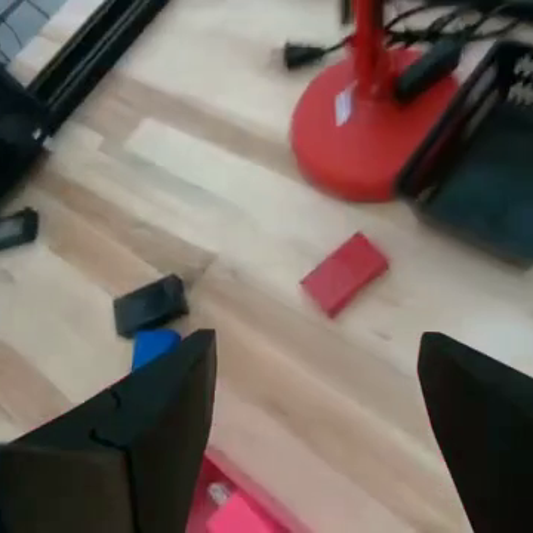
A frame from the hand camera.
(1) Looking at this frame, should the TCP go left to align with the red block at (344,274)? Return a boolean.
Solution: false
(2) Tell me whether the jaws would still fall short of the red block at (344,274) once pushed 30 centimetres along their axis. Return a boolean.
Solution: false
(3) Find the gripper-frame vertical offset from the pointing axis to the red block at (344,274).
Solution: down by 7.4 centimetres
